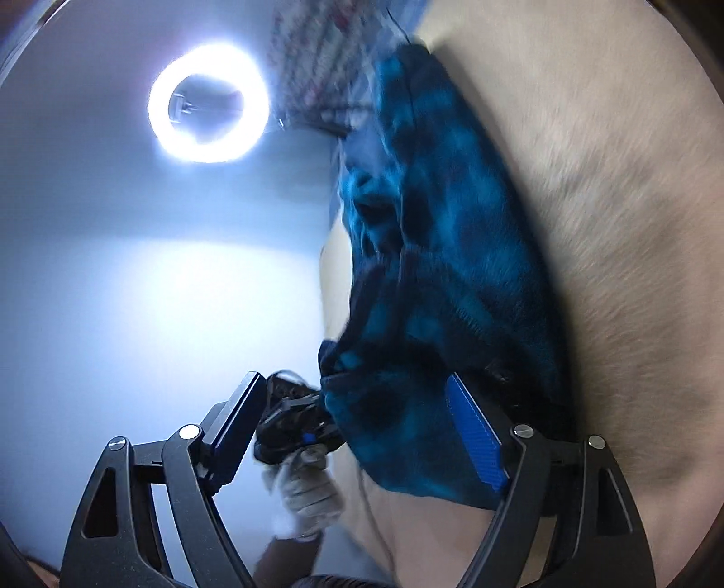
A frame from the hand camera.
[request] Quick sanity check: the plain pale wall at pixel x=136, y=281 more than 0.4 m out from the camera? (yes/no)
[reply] yes
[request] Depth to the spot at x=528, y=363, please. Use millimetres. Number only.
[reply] 112
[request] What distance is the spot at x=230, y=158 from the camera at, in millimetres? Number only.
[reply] 511
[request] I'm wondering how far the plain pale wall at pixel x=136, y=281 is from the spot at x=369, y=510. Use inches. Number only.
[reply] 31.5
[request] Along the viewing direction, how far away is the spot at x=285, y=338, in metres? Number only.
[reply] 0.707
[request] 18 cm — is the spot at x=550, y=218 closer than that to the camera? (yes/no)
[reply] yes
